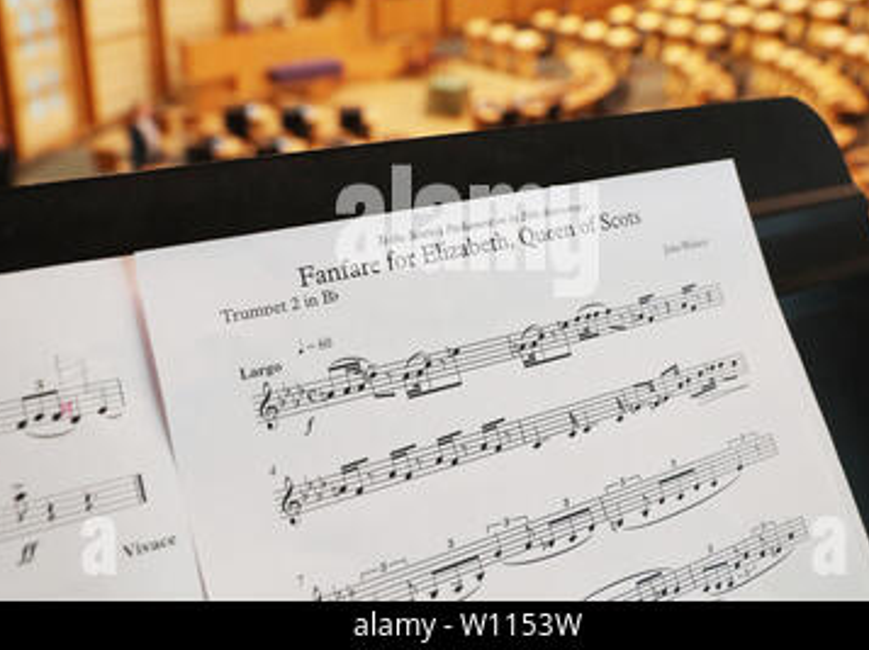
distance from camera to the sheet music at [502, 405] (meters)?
~0.482m
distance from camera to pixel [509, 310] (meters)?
~0.486m
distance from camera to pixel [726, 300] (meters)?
~0.498m
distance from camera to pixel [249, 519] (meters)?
~0.470m
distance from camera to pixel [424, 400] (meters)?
~0.480m
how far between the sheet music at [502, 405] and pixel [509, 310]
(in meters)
~0.032m
